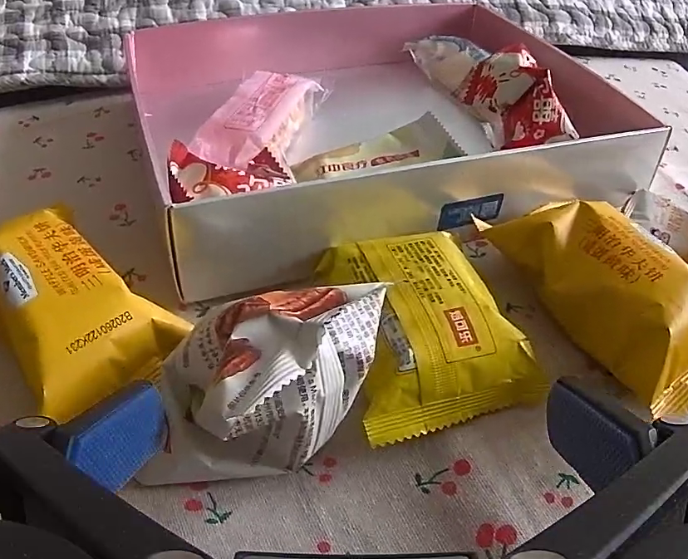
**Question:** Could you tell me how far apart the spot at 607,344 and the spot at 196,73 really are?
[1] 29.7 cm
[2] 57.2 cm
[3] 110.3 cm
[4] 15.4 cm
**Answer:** 1

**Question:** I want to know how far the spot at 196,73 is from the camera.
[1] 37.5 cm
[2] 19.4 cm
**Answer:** 1

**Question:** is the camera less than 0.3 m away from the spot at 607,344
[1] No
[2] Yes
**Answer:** 2

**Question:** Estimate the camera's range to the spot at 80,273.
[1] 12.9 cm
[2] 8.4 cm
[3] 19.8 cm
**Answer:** 3

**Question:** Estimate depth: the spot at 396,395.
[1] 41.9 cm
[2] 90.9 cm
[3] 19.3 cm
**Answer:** 3

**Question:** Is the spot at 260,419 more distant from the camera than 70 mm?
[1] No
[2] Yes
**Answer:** 2

